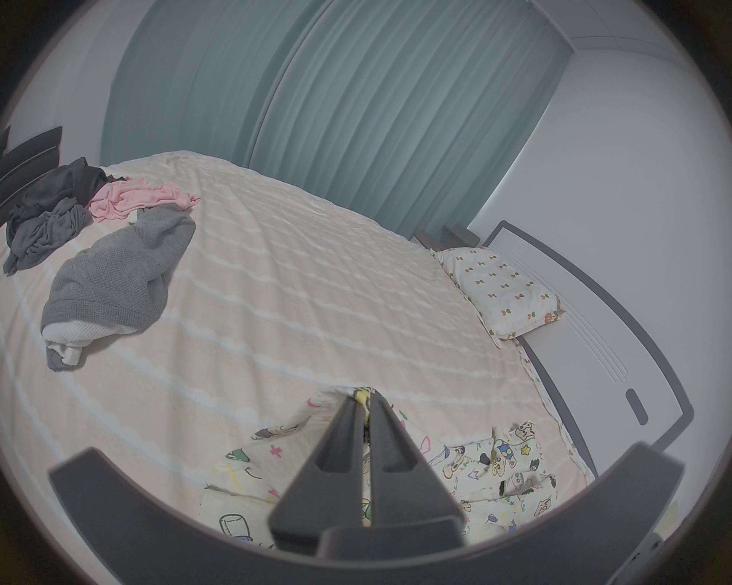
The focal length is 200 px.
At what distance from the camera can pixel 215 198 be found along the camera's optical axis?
47.6 centimetres

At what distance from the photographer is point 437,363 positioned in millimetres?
401

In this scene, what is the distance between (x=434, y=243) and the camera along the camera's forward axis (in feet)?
4.85

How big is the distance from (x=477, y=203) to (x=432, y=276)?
3.411 feet

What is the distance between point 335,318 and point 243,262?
211mm

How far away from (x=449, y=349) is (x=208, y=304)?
1.665 feet

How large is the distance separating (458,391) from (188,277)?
539 millimetres

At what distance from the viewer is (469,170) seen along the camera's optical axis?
1.23 m

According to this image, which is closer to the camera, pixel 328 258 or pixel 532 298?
pixel 328 258

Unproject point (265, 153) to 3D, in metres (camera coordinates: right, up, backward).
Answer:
(-0.639, 0.897, -1.029)

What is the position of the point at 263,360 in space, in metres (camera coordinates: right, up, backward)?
(-0.131, -0.088, -0.231)

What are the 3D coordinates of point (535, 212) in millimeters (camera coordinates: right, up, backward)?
(1039, 491, -917)

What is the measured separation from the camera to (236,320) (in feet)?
0.83

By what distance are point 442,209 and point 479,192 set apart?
33.7 centimetres

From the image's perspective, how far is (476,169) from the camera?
4.004 ft

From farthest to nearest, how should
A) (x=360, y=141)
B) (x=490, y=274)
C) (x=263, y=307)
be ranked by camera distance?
(x=360, y=141) → (x=490, y=274) → (x=263, y=307)

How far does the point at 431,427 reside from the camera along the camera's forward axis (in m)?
0.27

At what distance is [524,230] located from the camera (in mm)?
969

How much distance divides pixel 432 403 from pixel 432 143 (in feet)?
4.89

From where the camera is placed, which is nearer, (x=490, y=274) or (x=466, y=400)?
(x=466, y=400)

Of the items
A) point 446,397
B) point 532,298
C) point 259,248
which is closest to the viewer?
point 446,397

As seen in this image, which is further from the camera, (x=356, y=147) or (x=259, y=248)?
(x=356, y=147)

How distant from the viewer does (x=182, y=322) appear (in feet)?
0.66
